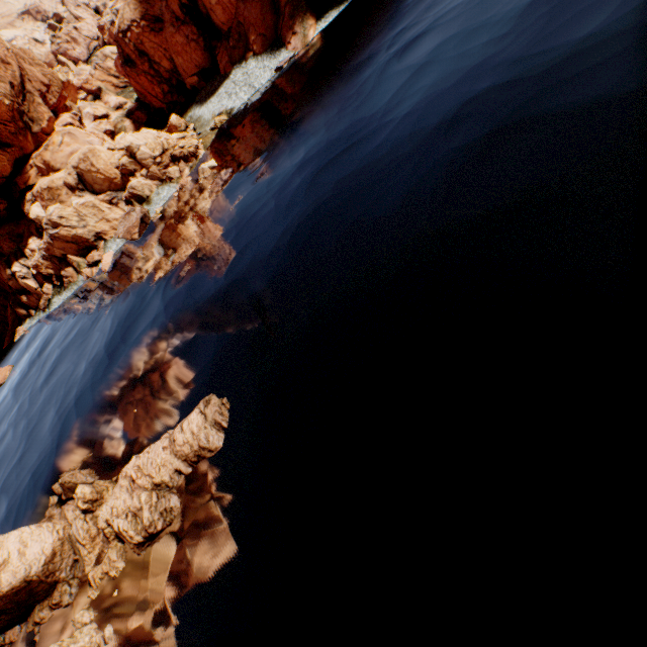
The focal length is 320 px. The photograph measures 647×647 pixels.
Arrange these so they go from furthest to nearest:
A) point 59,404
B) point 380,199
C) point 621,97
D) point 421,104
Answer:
point 59,404 → point 421,104 → point 380,199 → point 621,97

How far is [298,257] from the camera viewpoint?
46.4 ft

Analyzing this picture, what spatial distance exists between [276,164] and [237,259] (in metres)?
8.45

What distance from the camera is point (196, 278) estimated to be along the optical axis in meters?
19.6

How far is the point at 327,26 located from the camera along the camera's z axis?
34375mm

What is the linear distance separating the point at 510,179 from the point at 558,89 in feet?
12.5

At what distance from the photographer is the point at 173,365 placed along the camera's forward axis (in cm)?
1563

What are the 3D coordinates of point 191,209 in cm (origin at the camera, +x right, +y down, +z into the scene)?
(-1148, -990, 2816)

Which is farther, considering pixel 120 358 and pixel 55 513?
pixel 120 358

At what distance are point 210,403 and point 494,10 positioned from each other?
71.9 feet

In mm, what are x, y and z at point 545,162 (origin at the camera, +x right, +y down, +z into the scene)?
(6275, -4560, 9148)

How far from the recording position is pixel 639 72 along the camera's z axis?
350 inches

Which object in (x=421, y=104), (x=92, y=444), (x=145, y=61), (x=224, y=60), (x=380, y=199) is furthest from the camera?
(x=145, y=61)

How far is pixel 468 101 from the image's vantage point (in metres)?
12.7

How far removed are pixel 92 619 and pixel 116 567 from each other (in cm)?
143

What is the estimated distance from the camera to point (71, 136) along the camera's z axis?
3909 cm

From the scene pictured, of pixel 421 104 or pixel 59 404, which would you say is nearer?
pixel 421 104

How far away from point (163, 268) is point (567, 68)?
80.9ft

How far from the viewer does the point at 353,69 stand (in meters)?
22.6

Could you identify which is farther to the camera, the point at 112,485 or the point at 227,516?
the point at 112,485

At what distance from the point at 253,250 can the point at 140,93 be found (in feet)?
220

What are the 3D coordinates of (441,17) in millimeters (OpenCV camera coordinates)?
(6729, -17474, 18484)

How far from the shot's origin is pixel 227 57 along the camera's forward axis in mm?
43312
